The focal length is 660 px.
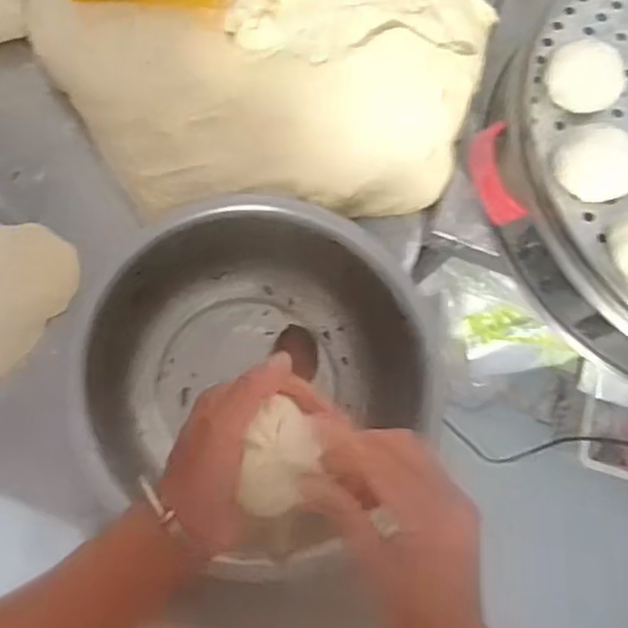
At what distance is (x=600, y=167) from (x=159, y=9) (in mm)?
447

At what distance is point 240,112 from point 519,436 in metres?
1.03

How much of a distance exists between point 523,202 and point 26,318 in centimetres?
49.0

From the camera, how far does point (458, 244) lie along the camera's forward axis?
0.71 metres

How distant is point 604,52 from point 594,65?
0.01 m

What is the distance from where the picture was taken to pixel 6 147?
680mm

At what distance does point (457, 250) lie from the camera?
2.363ft

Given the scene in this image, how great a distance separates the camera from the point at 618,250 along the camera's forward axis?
0.62 metres

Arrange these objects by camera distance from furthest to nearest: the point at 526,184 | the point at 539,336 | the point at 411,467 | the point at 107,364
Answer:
the point at 539,336 > the point at 526,184 > the point at 107,364 > the point at 411,467

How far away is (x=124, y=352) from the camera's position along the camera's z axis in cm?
59.5

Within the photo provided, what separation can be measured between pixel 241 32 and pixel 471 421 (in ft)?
3.39

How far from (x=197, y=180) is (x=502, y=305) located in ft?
1.69

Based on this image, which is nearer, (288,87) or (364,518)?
(364,518)

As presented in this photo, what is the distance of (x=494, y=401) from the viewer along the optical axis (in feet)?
4.69

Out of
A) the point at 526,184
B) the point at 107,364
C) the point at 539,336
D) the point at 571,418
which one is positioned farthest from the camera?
the point at 571,418

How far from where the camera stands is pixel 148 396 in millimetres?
646

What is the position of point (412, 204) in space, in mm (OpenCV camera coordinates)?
(103, -119, 713)

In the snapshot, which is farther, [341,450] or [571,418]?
[571,418]

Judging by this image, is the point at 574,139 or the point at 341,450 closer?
the point at 341,450

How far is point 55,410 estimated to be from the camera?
2.183 feet

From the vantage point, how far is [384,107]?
665mm

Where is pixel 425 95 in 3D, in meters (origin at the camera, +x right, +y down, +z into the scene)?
(0.110, -0.221, 0.666)

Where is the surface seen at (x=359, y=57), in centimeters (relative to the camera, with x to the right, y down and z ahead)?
(4.4, -25.6, 64.7)
